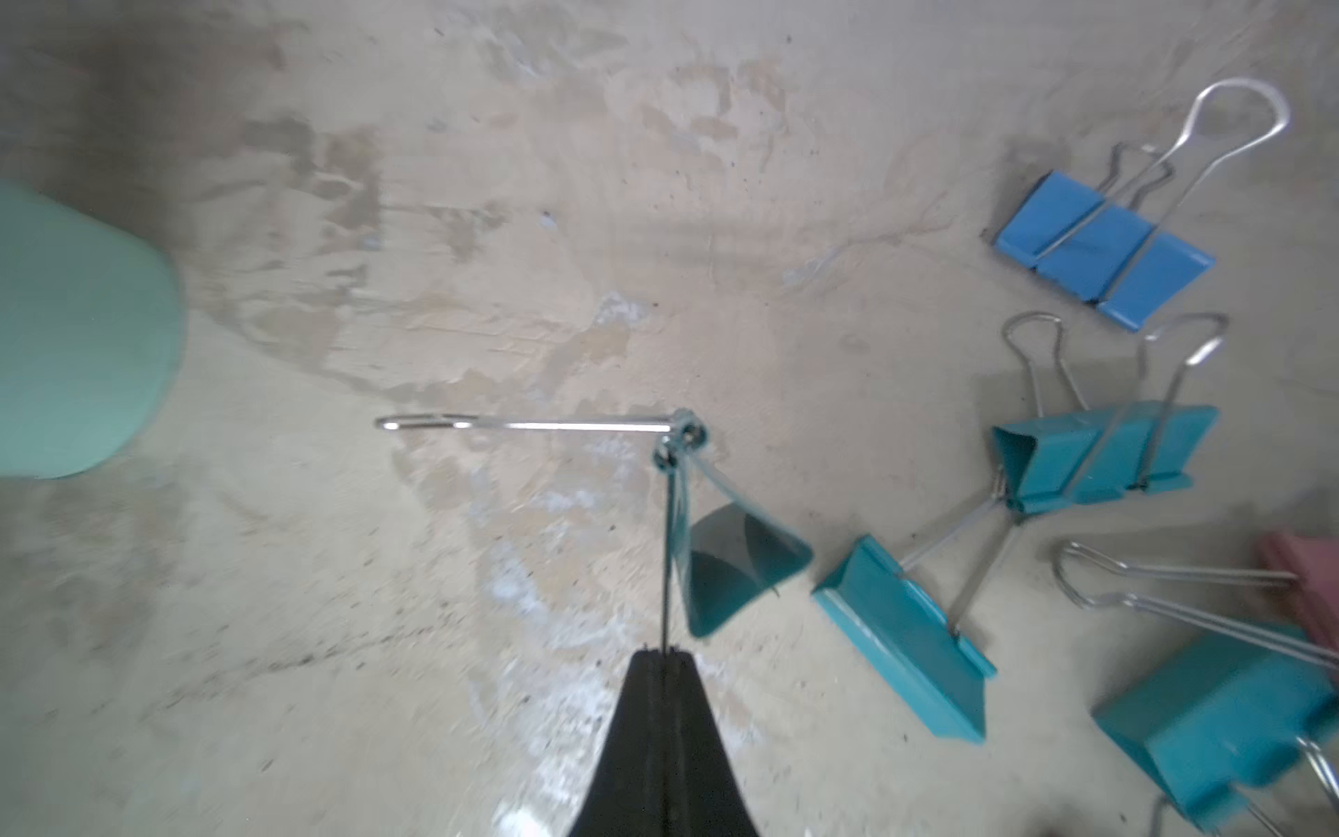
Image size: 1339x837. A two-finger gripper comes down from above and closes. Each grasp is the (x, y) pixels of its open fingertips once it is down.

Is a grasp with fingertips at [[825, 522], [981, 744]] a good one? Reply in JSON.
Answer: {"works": true}

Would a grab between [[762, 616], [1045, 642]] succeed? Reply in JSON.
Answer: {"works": false, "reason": "slips"}

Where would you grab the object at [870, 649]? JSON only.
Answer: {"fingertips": [[796, 525], [1012, 745]]}

